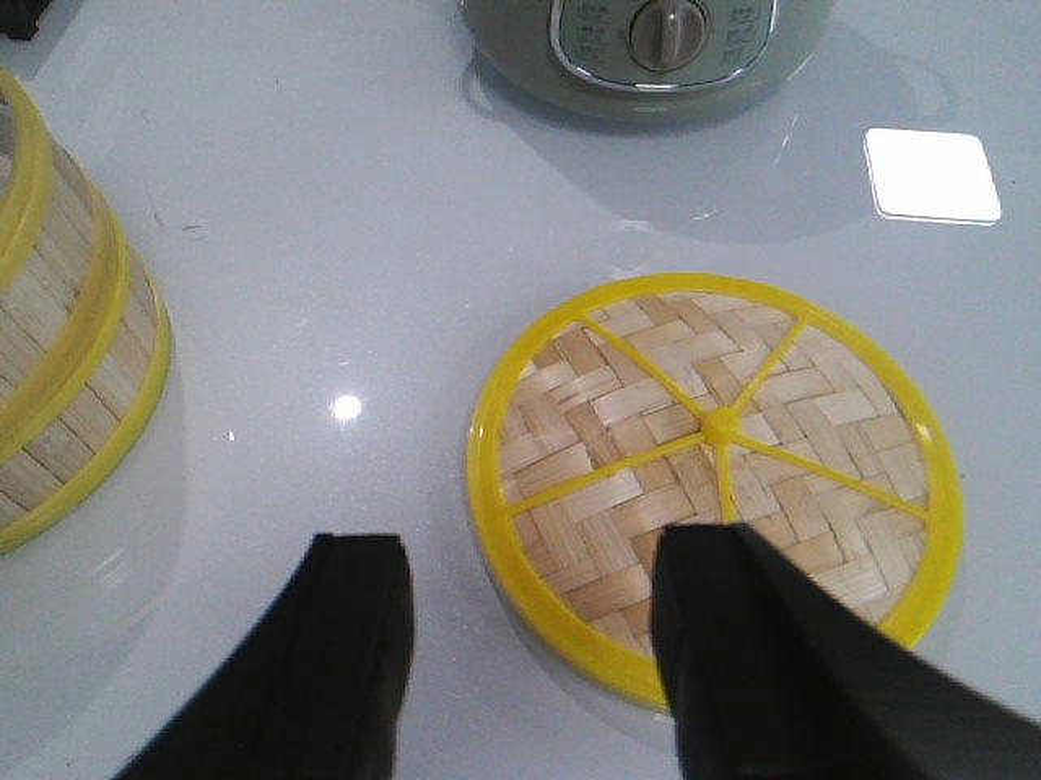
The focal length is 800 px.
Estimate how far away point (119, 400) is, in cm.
37.2
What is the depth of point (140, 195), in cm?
47.7
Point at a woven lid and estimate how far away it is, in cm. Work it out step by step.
Location: (714, 470)
Opposite edges: (476, 533), (936, 422)
Apparent span = √((936 − 476)² + (533 − 422)²) = 473 px
Physical span ≈ 22.1 cm
Depth = focal length × physical span ÷ apparent span = 800 × 22.1 ÷ 473 = 37.4 cm
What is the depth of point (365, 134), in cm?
50.9
